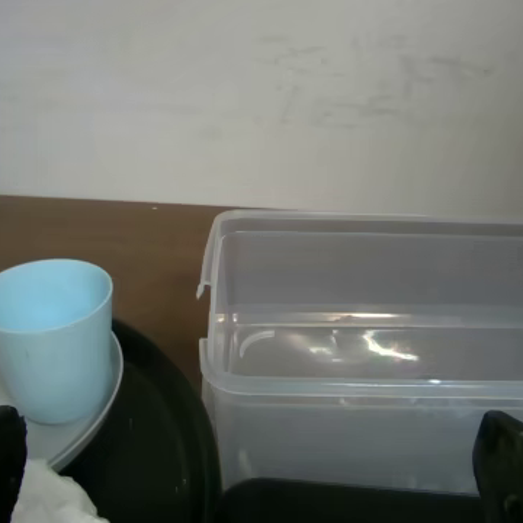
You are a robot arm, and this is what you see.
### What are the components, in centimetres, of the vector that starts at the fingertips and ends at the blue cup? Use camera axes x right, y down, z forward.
(-13.1, -0.7, 20.6)

